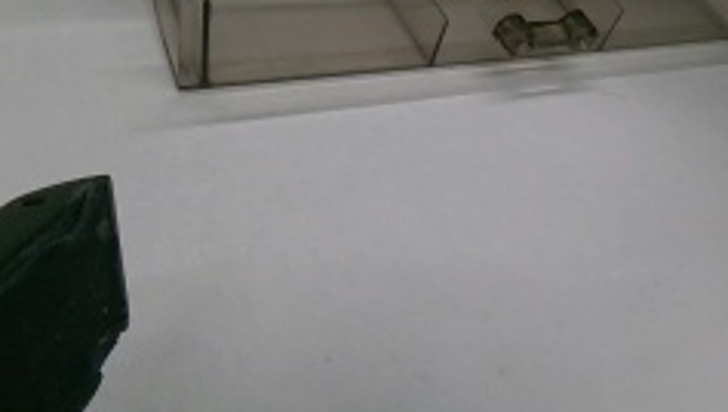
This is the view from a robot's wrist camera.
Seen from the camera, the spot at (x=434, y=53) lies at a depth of 8.3 in.
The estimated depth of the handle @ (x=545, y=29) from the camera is 8.3 in.
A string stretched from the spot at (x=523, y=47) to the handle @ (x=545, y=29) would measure 0.4 in.
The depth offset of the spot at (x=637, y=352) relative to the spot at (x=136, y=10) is -1.7 in.
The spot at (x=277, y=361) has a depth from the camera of 5.5 in.
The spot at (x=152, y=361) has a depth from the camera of 5.3 in.
